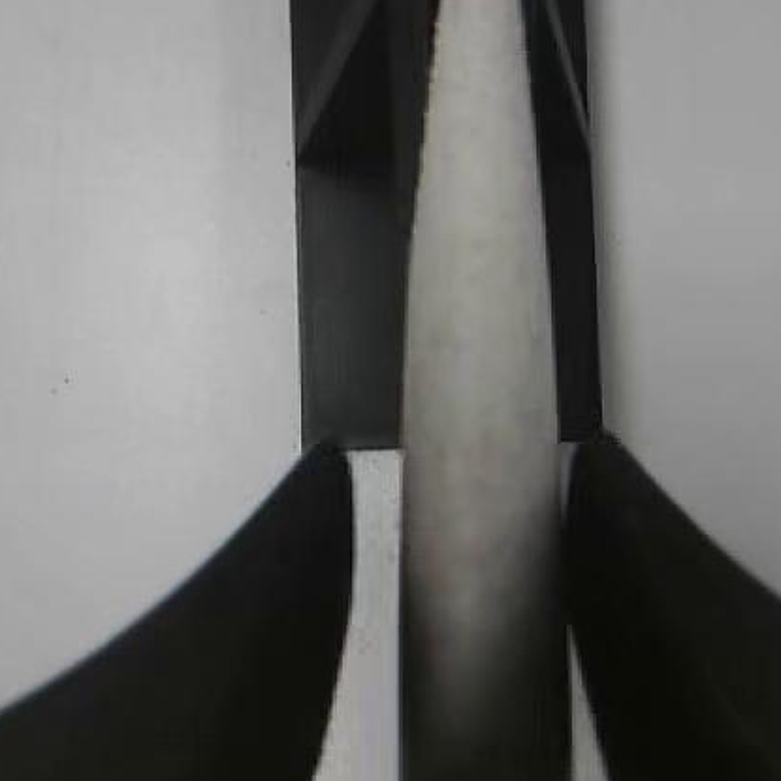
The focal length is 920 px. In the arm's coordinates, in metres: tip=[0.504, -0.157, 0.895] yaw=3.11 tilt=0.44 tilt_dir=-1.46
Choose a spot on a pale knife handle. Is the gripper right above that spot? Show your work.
Pale knife handle: pixel (475, 373)
Going straight down, the gripper lands at: (465, 513)
Error right in the picture: about 0.002 m
Error up in the picture: about 0.019 m
Picture right, in the arm's axes = (cos(yaw), sin(yaw)) = (cos(3.11), sin(3.11)) = (-1.000, 0.032)
Picture up, in the arm's axes = (-sin(yaw), cos(yaw)) = (-0.032, -1.000)
Move = error right * picture right + error up * picture up = 0.002 * (-1.000, 0.032) + 0.019 * (-0.032, -1.000) = (-0.003, -0.019) m
New position = tip + move = (0.504, -0.157) + (-0.003, -0.019) = (0.501, -0.176) m
Length of the move = sqrt((-0.003)^2 + (-0.019)^2) = 0.019 m
Lined up (within 0.02 m)? 0.019 < 0.02, so yes
